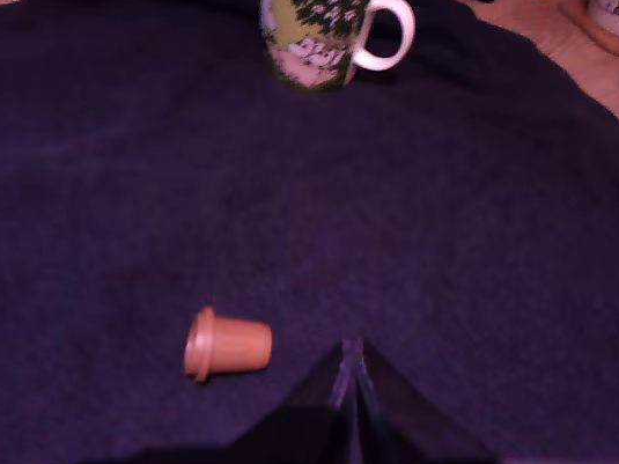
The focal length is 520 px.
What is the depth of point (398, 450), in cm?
7.8
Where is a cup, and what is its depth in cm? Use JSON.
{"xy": [223, 344], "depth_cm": 21.9}
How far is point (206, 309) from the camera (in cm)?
22.2
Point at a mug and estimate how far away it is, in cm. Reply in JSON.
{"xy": [318, 2], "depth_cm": 31.8}
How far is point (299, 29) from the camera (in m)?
0.335
